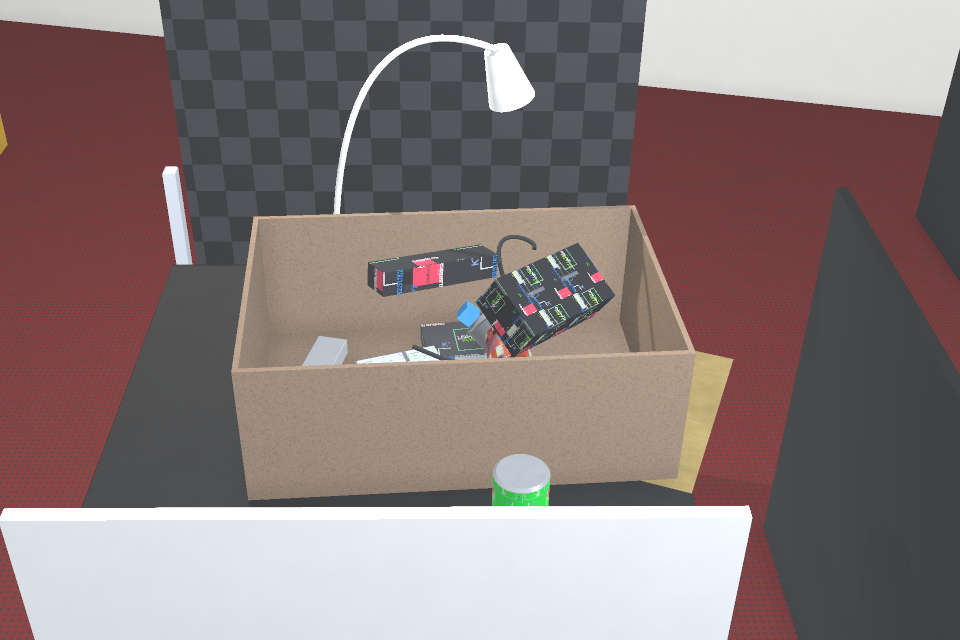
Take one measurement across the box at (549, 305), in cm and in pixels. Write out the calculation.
Real size ≈ 10.7 cm
Edges: (528, 264), (562, 331)
Size in the image = sqrt((562 - 528)^2 + (331 - 264)^2) = 75 px
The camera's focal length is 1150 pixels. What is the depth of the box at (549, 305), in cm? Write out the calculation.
Depth = focal length * real size / size in the image = 1150 * 10.7 / 75 = 164.1 cm
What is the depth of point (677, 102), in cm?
435.6
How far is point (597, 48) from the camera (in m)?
2.09
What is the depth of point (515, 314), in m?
1.59
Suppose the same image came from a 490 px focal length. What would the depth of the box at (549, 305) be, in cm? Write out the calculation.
Depth = focal length * real size / size in the image = 490 * 10.7 / 75 = 69.9 cm
